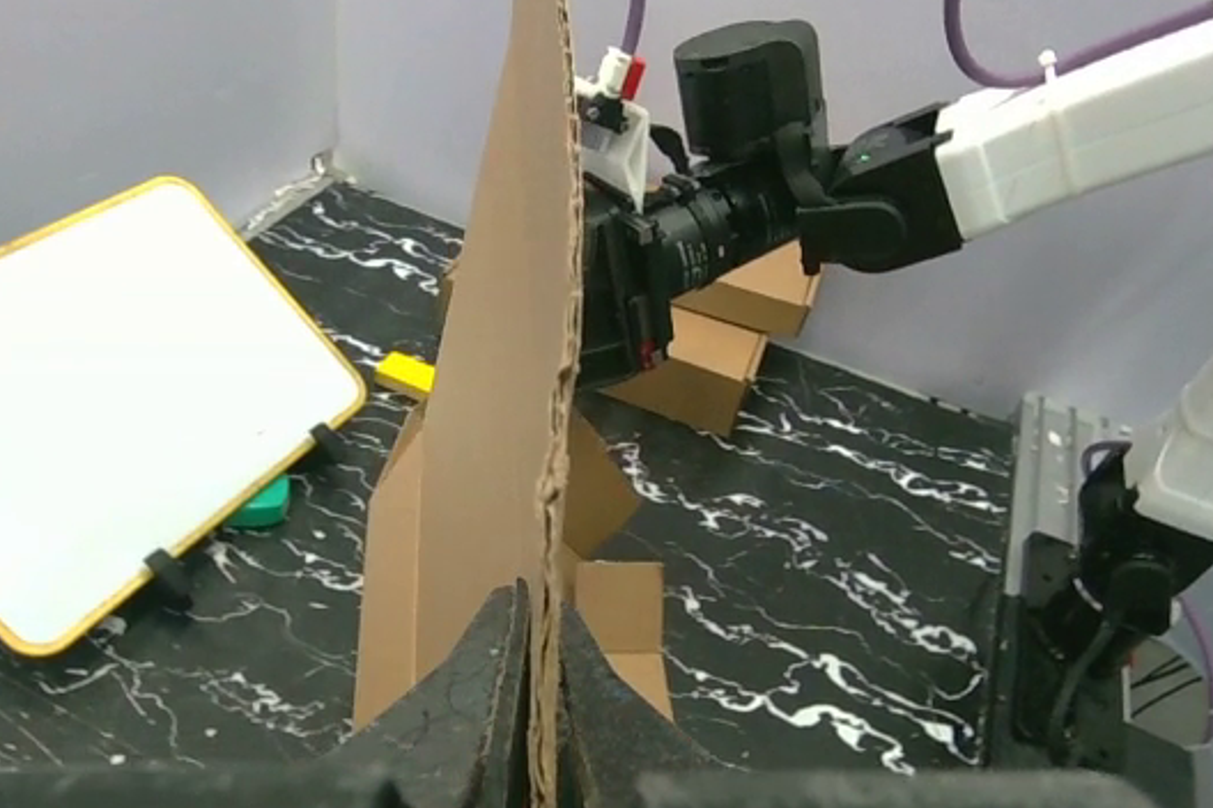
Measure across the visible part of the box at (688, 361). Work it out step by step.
Physical span: about 8.6 cm
Opposite edges: (668, 416), (705, 316)
Span in pixels = sqrt((705 - 668)^2 + (416 - 316)^2) = 107 px
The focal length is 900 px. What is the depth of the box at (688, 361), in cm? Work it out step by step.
Depth = focal length * physical span / span in pixels = 900 * 8.6 / 107 = 72.3 cm
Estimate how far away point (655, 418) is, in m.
0.742
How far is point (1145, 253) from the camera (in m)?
0.717
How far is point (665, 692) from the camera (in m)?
0.556
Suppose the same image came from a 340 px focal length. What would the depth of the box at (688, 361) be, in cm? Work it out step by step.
Depth = focal length * physical span / span in pixels = 340 * 8.6 / 107 = 27.3 cm
